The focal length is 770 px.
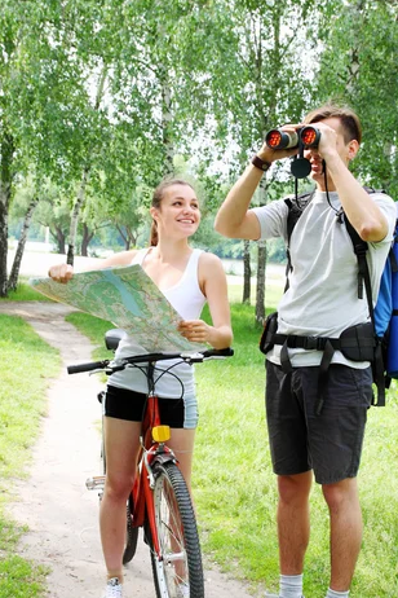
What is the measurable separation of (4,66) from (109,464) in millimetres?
16019

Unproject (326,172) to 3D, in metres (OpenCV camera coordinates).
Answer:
(0.56, -0.56, 3.41)

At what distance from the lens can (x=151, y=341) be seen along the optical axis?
3.48 m

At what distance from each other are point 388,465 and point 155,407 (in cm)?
327

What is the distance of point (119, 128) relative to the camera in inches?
602

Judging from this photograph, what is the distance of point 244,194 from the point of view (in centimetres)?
350

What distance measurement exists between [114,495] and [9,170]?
17.3 m

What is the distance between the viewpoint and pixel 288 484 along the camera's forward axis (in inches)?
144

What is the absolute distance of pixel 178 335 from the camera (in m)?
3.38

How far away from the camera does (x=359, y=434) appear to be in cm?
340

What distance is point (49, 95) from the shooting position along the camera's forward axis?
591 inches

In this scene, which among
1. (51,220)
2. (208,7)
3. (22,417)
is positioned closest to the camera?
(22,417)

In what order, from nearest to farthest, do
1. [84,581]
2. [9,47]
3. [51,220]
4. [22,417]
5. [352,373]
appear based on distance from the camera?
[352,373]
[84,581]
[22,417]
[9,47]
[51,220]

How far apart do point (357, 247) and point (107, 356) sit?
890 cm

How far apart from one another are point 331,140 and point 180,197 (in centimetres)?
81

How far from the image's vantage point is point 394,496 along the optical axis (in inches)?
207

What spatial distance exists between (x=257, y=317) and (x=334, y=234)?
49.8 feet

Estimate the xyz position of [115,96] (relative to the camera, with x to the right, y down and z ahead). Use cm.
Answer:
(-164, -398, 1518)

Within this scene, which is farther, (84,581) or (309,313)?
(84,581)

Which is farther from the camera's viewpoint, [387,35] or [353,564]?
[387,35]

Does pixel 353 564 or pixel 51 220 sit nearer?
pixel 353 564

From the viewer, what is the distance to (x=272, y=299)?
3570 centimetres

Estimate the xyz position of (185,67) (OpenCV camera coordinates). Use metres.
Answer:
(-0.23, -3.97, 13.25)
